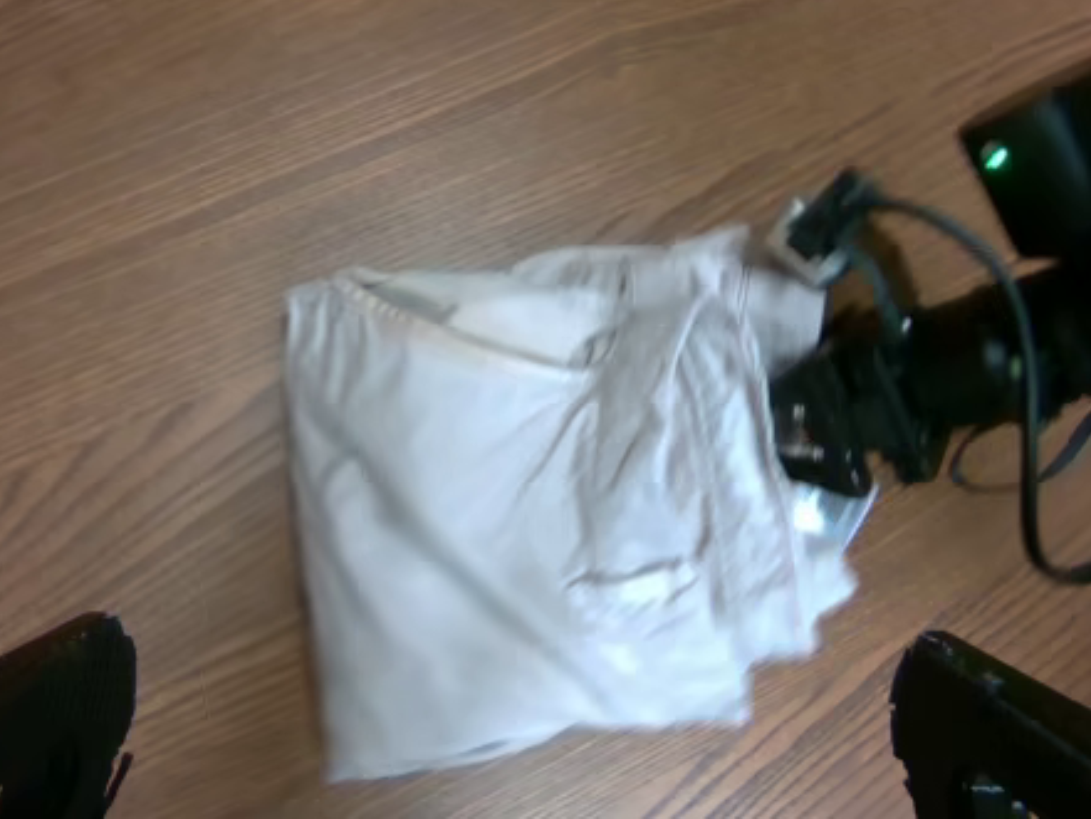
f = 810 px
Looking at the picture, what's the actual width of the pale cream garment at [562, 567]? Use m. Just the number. 0.224
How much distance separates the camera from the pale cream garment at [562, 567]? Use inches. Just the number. 13.9
